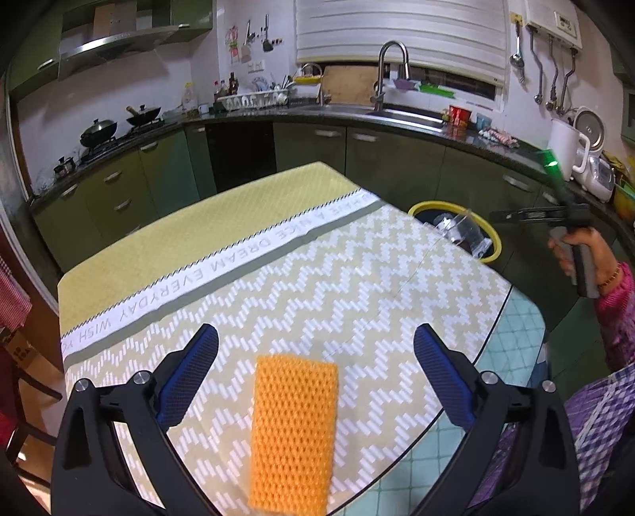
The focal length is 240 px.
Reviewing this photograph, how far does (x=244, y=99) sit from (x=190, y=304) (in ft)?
5.081

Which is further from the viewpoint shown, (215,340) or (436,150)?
(436,150)

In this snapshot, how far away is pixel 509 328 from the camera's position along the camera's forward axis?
22.7 cm

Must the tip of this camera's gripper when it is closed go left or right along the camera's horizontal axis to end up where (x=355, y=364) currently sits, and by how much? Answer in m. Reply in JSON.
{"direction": "right", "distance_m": 0.038}

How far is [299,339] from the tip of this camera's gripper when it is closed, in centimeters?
12.0

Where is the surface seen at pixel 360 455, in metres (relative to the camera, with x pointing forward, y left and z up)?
(0.149, -0.037, -0.160)

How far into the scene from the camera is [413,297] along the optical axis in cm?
27.7

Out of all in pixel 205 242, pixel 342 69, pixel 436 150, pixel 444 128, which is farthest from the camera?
pixel 342 69

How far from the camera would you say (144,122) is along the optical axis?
1.291m

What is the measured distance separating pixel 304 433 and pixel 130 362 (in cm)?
21.1

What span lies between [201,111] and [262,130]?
1079mm

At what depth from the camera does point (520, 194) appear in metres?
0.632

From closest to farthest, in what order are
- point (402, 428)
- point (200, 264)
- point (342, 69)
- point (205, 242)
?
point (402, 428) < point (200, 264) < point (205, 242) < point (342, 69)

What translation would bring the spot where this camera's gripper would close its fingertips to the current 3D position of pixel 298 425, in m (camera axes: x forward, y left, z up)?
(0.023, 0.013, -0.091)

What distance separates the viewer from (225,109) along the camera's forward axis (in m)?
1.479

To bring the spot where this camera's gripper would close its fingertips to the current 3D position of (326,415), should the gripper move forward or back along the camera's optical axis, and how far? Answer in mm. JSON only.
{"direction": "forward", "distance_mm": 33}

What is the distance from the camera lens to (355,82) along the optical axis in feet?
3.851

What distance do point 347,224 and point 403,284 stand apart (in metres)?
0.146

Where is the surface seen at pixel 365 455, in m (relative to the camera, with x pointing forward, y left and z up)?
(0.148, -0.041, -0.160)

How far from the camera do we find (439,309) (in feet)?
0.855

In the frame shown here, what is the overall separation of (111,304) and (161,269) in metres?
0.102

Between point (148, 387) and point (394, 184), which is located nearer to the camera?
point (148, 387)

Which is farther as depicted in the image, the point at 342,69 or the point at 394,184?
the point at 342,69

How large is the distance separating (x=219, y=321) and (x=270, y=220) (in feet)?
0.668

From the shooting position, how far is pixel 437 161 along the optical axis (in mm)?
772

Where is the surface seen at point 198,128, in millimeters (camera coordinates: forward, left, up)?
(1338, 789, 886)

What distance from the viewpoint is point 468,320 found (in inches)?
9.62
